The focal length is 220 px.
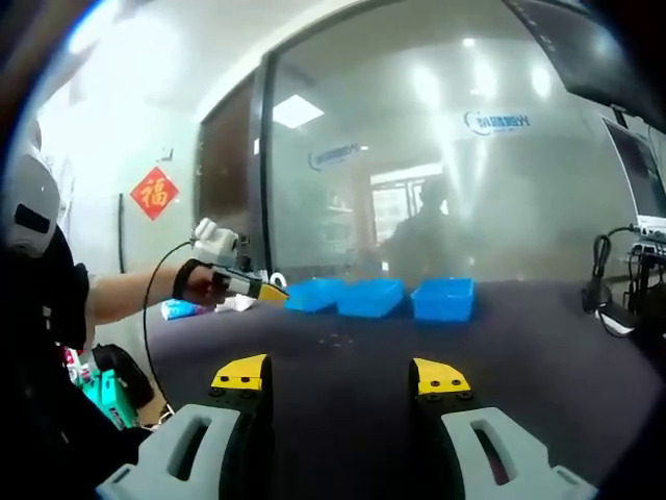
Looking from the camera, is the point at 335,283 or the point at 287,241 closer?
the point at 335,283

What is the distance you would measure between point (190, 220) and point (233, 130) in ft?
2.586

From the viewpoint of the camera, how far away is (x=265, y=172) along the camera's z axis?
1002 mm

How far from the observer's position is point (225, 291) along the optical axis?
325 mm

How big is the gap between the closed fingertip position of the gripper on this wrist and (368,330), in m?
0.261

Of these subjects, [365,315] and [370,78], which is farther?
[370,78]

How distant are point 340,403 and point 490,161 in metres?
0.729

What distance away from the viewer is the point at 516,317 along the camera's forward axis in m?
0.301

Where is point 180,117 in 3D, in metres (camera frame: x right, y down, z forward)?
(-1.453, -1.235, 1.245)

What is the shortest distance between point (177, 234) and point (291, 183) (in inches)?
46.25

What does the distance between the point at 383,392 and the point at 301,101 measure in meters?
1.146

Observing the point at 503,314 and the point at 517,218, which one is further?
the point at 517,218

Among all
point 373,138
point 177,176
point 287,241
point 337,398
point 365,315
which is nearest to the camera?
point 337,398

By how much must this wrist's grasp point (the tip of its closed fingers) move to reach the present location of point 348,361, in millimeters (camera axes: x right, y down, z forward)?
(-7, 85, 144)

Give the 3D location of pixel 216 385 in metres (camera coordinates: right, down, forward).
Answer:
(-0.052, 0.053, 0.068)

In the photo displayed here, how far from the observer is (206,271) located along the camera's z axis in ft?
1.014

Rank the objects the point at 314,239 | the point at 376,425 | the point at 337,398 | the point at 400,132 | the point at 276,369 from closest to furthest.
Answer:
1. the point at 376,425
2. the point at 337,398
3. the point at 276,369
4. the point at 400,132
5. the point at 314,239

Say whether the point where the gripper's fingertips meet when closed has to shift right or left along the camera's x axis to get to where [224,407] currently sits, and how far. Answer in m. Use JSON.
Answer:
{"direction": "left", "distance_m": 0.053}

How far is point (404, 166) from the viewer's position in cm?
68.1

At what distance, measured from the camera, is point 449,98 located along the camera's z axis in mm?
561

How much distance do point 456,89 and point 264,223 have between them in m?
1.008

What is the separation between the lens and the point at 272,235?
1.027 meters

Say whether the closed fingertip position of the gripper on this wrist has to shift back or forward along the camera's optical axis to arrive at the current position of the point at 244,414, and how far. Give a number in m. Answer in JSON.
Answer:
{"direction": "back", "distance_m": 0.073}

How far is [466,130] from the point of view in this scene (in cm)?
55.6

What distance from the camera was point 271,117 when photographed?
97.4cm

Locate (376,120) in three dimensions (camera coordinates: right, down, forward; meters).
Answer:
(0.118, -0.508, 0.705)

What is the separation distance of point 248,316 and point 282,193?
0.638 metres
